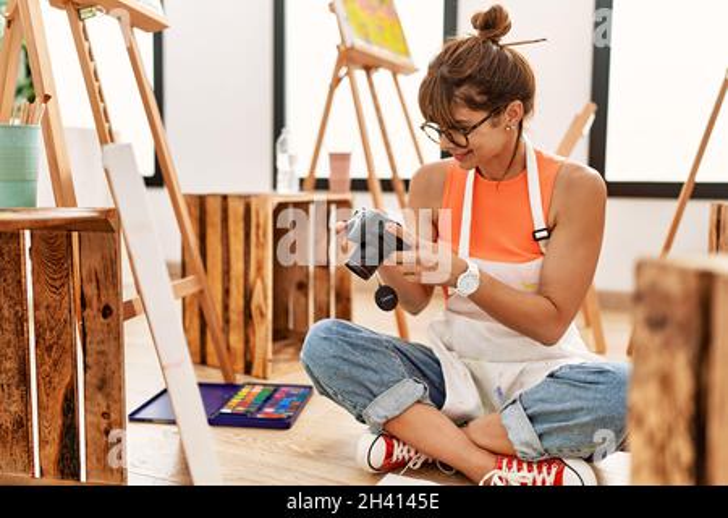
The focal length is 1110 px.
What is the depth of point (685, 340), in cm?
143.2
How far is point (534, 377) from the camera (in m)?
2.41
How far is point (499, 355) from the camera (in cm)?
245.0
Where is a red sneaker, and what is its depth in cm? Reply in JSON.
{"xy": [539, 473], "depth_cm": 233.0}
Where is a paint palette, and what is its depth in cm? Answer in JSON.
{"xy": [237, 405], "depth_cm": 283.1}
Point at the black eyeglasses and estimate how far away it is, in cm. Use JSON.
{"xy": [455, 133], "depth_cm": 233.5}
